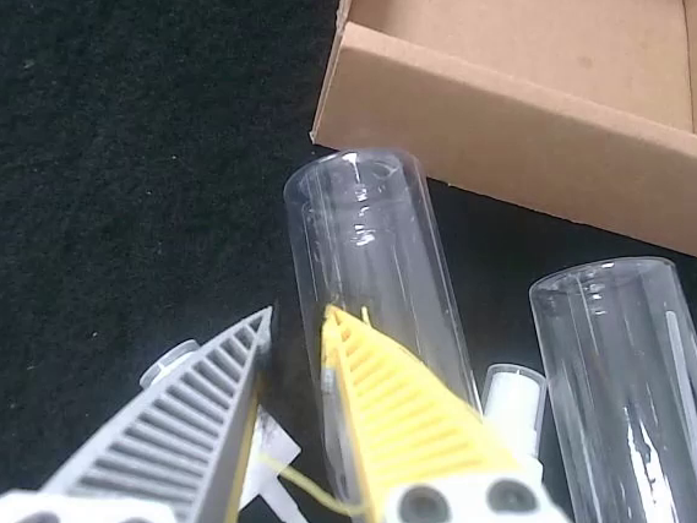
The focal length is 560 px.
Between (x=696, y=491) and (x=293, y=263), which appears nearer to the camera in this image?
(x=696, y=491)

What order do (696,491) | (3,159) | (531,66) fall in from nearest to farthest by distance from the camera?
1. (696,491)
2. (3,159)
3. (531,66)

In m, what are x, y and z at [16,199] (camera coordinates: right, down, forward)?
(-0.104, -0.020, 0.172)

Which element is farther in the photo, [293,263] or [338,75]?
[293,263]

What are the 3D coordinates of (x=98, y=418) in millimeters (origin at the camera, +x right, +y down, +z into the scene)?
(-68, 43, 153)

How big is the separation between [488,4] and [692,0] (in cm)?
9.5

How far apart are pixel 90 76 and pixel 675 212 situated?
201 mm

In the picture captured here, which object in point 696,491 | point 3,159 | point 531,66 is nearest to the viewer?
point 696,491

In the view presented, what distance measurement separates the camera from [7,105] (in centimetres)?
18.4

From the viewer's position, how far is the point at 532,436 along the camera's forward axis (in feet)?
0.539

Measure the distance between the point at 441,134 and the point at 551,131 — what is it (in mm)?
30

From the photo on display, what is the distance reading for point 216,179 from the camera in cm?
18.6

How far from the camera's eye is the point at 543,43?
23.3cm

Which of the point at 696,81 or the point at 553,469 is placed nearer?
the point at 553,469

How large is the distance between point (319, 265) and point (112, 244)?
6.7 cm

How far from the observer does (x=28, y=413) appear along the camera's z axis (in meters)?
0.150

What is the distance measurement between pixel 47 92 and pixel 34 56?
16 mm

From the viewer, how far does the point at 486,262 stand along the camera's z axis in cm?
19.3

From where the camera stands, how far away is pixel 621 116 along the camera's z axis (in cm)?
15.0

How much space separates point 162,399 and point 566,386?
115 mm

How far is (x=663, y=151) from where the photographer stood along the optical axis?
153mm

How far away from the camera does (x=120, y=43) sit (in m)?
0.202

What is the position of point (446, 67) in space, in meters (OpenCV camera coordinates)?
(0.025, -0.050, 0.144)
